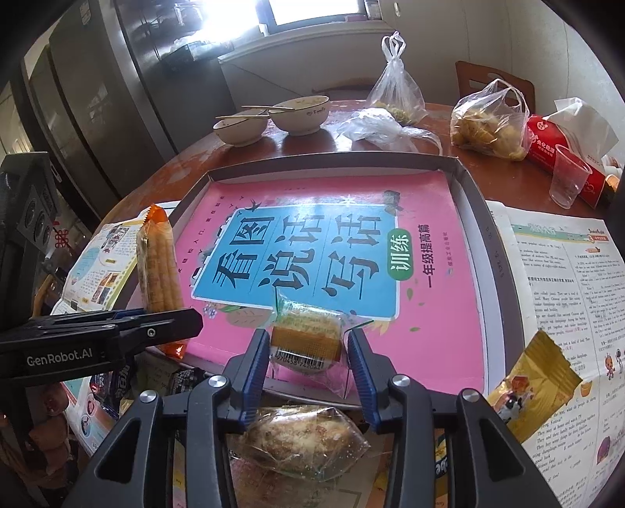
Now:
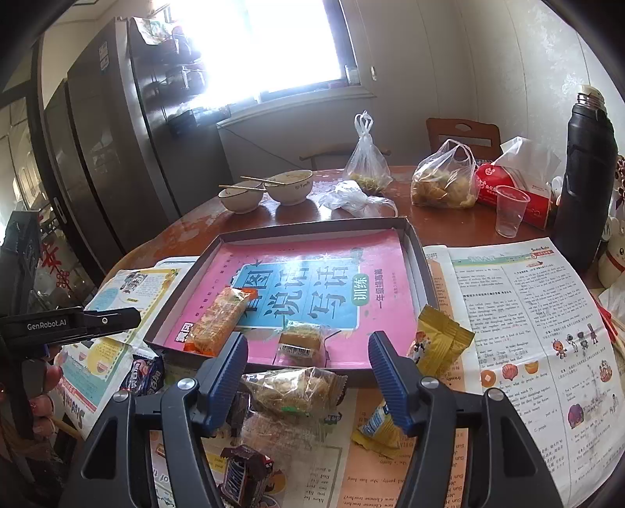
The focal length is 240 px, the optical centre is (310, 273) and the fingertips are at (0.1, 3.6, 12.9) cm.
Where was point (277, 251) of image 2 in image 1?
[281, 191]
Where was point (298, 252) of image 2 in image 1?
[310, 193]
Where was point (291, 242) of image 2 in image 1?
[301, 179]
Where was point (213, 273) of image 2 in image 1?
[198, 222]
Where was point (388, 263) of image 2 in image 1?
[436, 218]
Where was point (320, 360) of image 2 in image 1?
[339, 377]
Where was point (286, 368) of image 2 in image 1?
[287, 402]
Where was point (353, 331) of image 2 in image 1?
[390, 323]
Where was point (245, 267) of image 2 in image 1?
[239, 212]
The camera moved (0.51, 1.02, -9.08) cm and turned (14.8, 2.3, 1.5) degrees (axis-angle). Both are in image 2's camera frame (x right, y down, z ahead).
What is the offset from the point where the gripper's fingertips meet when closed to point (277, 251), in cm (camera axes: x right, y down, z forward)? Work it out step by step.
Match in image 1: (281, 191)
Lens distortion: small
Corrected for the turn = (281, 191) rotated by (-14.8, -2.3, -1.5) degrees = (272, 257)
Disparity in y = 257 - 251 = 6 px, too small to triangulate
Depth by eye ~ 36.2 cm
Right of the camera = (x - centre x) * depth / focal length = (277 - 310) * 36.2 / 240 = -5.0 cm
Down from the camera = (y - centre y) * depth / focal length = (251 - 273) * 36.2 / 240 = -3.3 cm
From the fingertips = (right, down, depth) - fingertips = (-5.0, -3.3, 36.2) - (0.1, 3.6, 12.9) = (-5.1, -6.9, 23.3) cm
Would the fingertips close on that exact spot? no
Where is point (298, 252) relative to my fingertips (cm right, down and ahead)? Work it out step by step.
Match in image 1: (310, 193)
Lens distortion: small
Corrected for the turn = (310, 193) rotated by (-14.8, -2.3, -1.5) degrees = (299, 258)
Disparity in y = 258 - 252 = 6 px, too small to triangulate
Depth by eye ~ 34.8 cm
Right of the camera = (x - centre x) * depth / focal length = (298 - 310) * 34.8 / 240 = -1.7 cm
Down from the camera = (y - centre y) * depth / focal length = (252 - 273) * 34.8 / 240 = -3.0 cm
From the fingertips = (right, down, depth) - fingertips = (-1.7, -3.0, 34.8) - (0.1, 3.6, 12.9) = (-1.8, -6.6, 21.9) cm
Would the fingertips close on that exact spot? no
